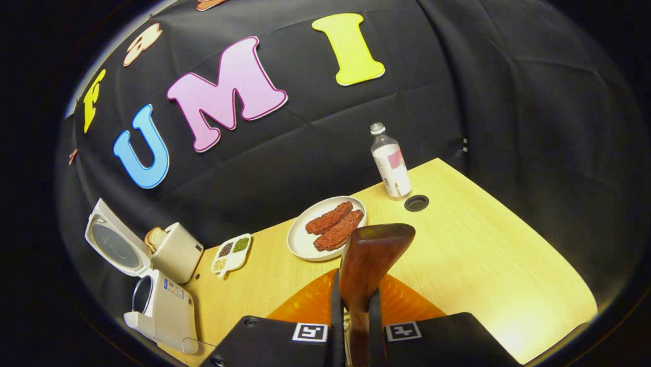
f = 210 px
What depth would a depth sensor at the camera report for point (403, 168) (cm)? Use a full sentence.
From the lens, point (403, 168) is about 42.6 centimetres away.
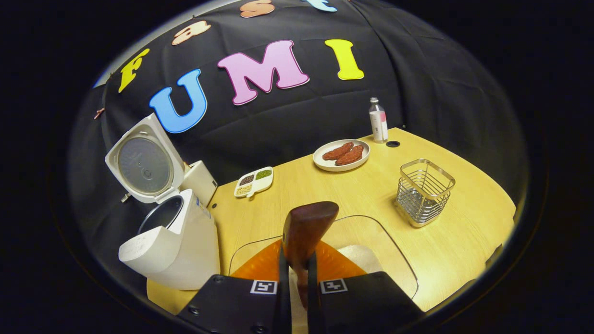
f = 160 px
What depth would a depth sensor at the camera report for point (344, 188) (cm)? Use a full sentence.
From the lens, point (344, 188) is about 40.7 centimetres away.
